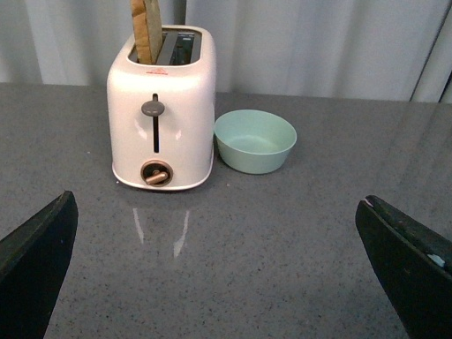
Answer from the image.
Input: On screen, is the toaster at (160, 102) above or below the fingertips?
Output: Above
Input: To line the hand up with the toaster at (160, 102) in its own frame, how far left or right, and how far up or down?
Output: Left 31 millimetres, down 89 millimetres
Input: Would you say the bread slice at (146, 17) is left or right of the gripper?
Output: Left
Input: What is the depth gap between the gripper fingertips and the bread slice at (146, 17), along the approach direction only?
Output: 355 millimetres
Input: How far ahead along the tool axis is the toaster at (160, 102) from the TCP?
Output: 258 millimetres
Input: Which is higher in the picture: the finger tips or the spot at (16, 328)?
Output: The finger tips
